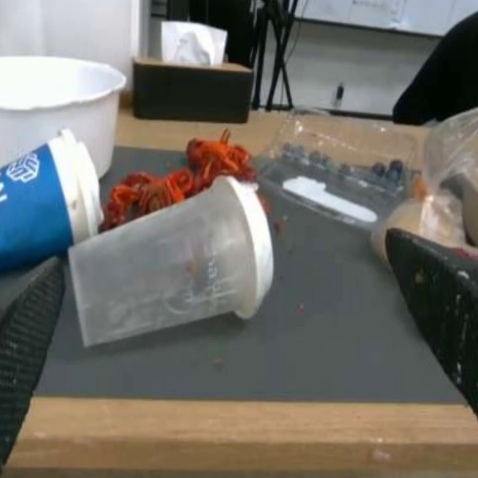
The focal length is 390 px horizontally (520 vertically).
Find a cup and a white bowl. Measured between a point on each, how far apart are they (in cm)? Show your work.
Cup: pixel (191, 261), depth ≈ 28.2 cm
White bowl: pixel (24, 116), depth ≈ 39.9 cm
Offset in the image plane ≈ 20.0 cm
Depth offset = 39.9 - 28.2 = 11.7 cm
Total distance = √(offset in the image plane² + depth offset²) = √(20.0² + 11.7²) = 23.2 cm
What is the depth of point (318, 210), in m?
0.498
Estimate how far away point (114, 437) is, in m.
0.244
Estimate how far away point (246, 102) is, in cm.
75.4
